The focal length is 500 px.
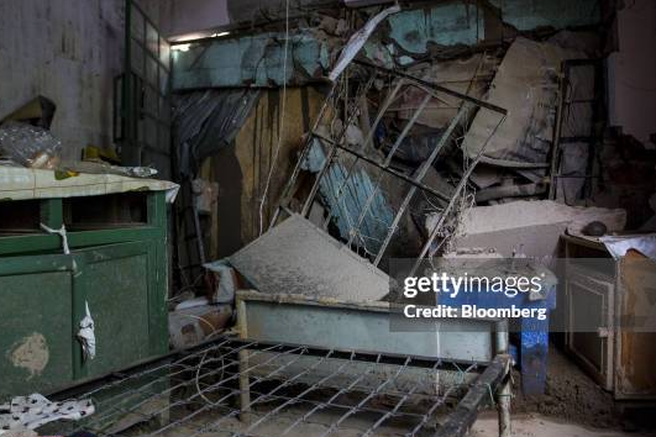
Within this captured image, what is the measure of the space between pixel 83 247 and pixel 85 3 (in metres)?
3.44

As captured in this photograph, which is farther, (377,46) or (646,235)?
(377,46)

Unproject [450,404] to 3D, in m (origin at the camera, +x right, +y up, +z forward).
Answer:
(0.82, -1.25, 3.40)

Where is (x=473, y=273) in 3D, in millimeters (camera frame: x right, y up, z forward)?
(1025, -386, 3550)

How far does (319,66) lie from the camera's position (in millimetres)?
5323

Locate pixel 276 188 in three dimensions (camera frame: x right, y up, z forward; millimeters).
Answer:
(-579, 338, 5578)

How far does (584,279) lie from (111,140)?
4689mm

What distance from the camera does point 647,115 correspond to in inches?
176

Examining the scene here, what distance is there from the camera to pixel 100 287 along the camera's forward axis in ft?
9.17

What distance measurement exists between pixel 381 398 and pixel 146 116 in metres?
3.59

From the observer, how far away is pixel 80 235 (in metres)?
2.71

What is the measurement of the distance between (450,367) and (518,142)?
9.50 ft

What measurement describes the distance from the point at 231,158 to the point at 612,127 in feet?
12.7

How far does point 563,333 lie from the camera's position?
4127mm

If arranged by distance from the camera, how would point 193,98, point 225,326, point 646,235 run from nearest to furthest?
1. point 646,235
2. point 225,326
3. point 193,98

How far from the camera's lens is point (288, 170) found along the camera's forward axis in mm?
5519

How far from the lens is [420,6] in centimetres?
517

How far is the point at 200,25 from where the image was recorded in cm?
597

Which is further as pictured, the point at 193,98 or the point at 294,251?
the point at 193,98

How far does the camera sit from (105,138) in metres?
5.28

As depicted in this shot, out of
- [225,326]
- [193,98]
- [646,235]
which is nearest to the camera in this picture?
[646,235]

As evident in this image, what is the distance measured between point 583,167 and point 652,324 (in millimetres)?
1924
